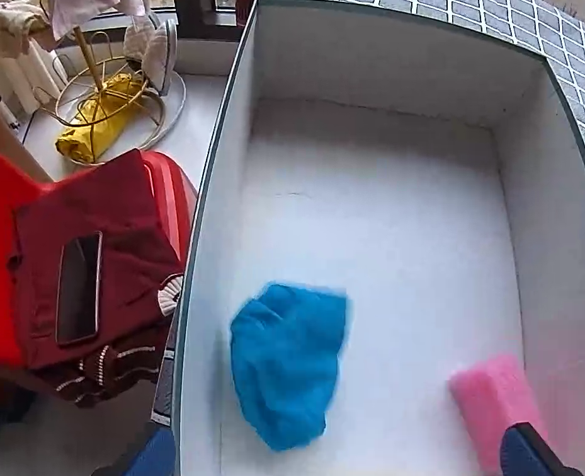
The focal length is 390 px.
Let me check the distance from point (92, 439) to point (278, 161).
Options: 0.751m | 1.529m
0.751m
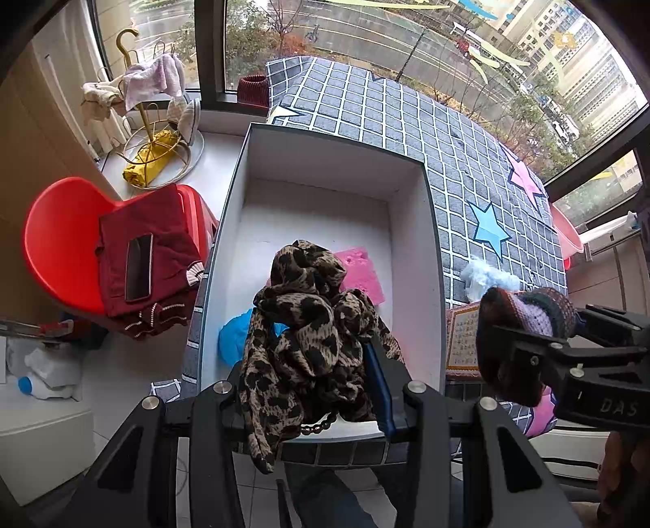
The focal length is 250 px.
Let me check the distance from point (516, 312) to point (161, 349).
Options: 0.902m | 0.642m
0.902m
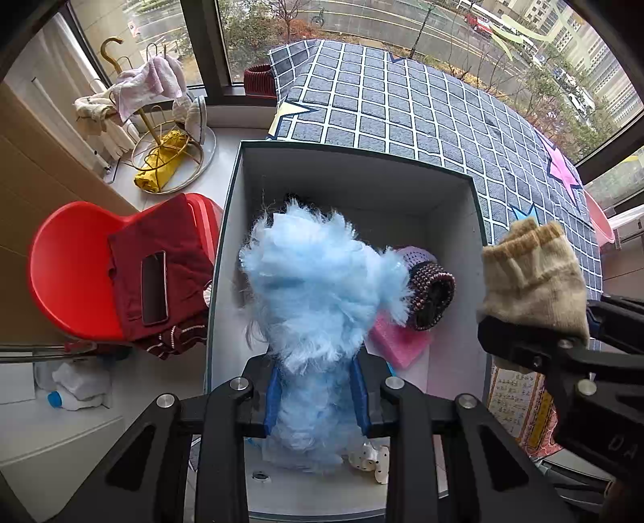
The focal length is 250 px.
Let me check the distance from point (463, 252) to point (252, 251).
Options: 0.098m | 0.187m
0.187m
